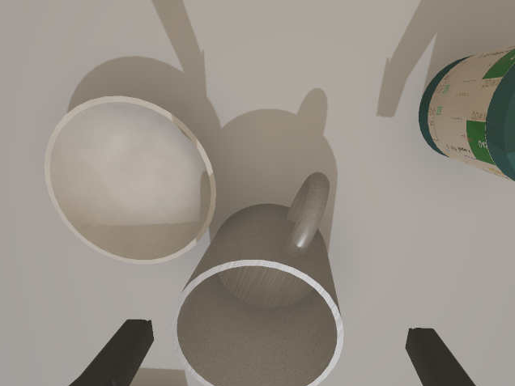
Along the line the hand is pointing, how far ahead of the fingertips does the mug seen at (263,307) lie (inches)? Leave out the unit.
4.1
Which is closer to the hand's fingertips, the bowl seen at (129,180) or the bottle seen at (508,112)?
bottle
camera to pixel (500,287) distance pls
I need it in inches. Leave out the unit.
9.3
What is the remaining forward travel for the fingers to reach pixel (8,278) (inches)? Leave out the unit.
4.5
